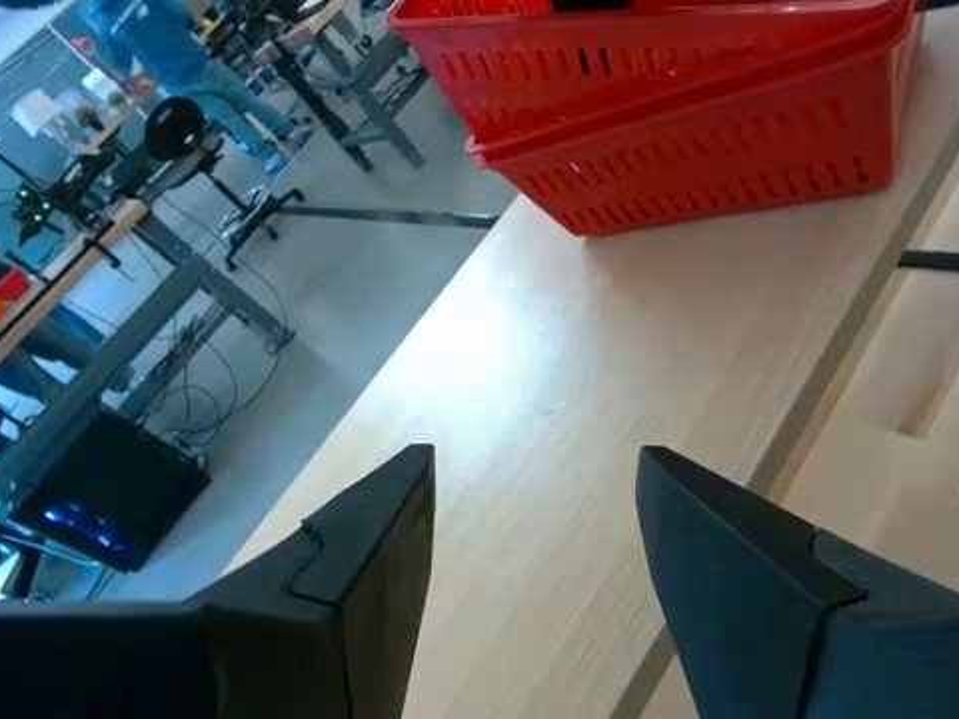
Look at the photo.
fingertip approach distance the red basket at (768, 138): 123 millimeters
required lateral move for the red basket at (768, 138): right
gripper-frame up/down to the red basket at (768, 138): up 53 millimeters
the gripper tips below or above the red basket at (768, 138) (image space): below
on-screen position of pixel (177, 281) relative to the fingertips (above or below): above
